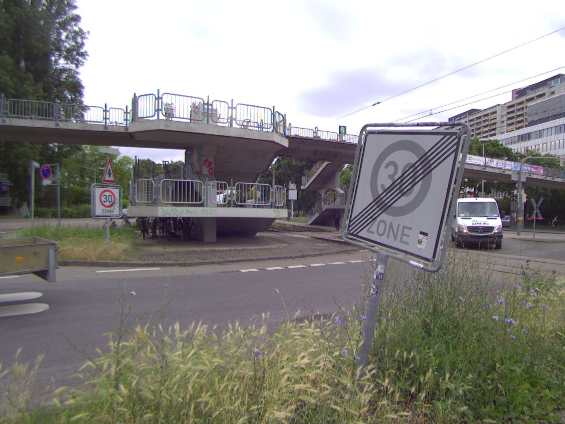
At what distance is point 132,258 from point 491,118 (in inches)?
384

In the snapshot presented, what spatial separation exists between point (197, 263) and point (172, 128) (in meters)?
5.03

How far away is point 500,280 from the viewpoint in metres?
7.37

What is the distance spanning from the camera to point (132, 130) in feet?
41.7

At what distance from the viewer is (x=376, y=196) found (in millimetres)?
2532

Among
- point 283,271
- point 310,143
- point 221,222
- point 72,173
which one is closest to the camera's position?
point 283,271

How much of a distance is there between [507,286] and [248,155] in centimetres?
1183

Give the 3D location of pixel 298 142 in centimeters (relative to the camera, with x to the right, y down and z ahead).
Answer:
(108, -452, 2354)

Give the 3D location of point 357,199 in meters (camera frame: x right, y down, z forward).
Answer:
(0.58, -0.09, 2.66)

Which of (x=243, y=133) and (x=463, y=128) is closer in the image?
(x=463, y=128)

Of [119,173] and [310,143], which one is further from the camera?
[119,173]

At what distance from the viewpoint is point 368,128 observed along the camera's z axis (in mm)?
2610

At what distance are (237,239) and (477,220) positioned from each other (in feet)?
35.7

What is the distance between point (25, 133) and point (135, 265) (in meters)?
15.1

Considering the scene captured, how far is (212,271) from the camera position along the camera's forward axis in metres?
8.41

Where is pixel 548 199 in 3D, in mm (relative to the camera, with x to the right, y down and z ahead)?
(41350, -1872, 51467)

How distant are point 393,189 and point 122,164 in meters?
87.8

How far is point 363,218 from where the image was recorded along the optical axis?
262 cm

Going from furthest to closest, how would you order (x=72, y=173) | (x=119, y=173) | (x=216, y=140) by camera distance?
(x=119, y=173) > (x=72, y=173) > (x=216, y=140)

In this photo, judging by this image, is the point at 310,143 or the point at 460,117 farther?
the point at 310,143

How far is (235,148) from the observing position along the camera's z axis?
609 inches

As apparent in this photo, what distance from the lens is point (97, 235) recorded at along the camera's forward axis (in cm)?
1358

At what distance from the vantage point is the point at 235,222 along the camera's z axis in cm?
1626
